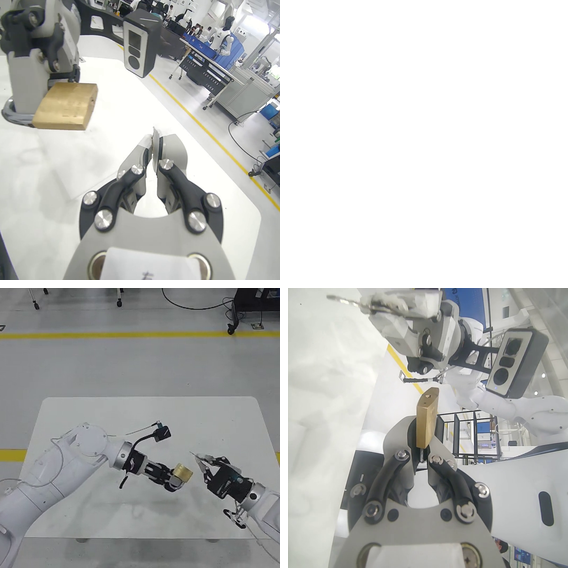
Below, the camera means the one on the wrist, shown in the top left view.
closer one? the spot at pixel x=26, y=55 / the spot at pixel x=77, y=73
the spot at pixel x=26, y=55
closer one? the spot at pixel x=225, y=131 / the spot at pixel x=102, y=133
the spot at pixel x=102, y=133
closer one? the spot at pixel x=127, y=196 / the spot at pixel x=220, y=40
the spot at pixel x=127, y=196
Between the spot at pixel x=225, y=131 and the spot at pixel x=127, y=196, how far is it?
2701 mm
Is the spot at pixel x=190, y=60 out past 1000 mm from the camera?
yep
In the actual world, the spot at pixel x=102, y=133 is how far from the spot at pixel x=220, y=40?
3585 mm
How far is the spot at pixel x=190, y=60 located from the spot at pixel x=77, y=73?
3039 mm
